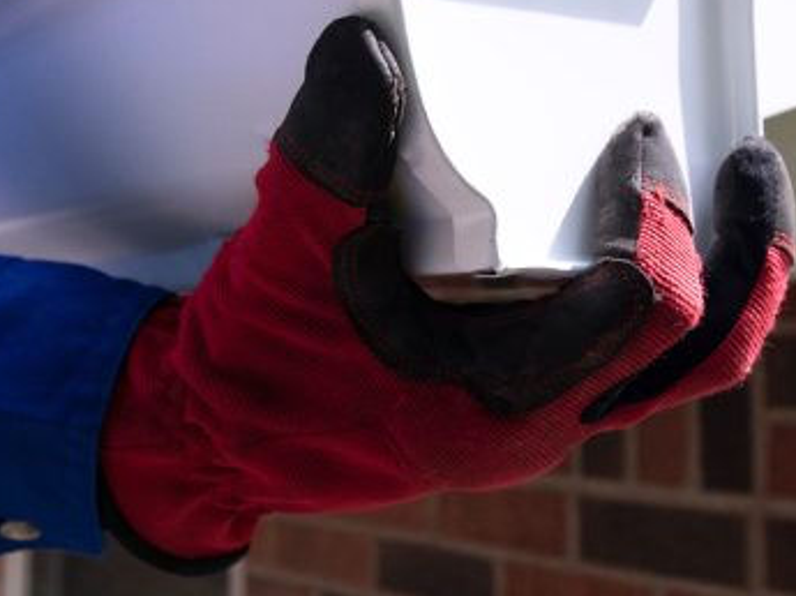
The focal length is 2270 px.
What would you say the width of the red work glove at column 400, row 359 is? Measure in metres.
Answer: Approximately 0.110 metres.
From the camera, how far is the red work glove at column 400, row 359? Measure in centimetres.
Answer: About 51.3 centimetres from the camera.
